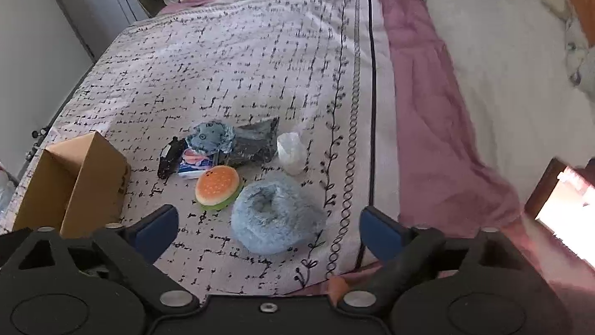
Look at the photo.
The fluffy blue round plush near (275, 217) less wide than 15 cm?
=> yes
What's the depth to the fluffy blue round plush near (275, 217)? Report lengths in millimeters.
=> 298 mm, roughly.
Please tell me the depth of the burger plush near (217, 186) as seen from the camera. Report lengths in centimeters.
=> Approximately 37.3 cm.
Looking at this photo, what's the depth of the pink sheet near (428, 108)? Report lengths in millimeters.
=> About 381 mm from the camera.
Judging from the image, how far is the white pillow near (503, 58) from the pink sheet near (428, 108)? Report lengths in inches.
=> approx 9.5 in
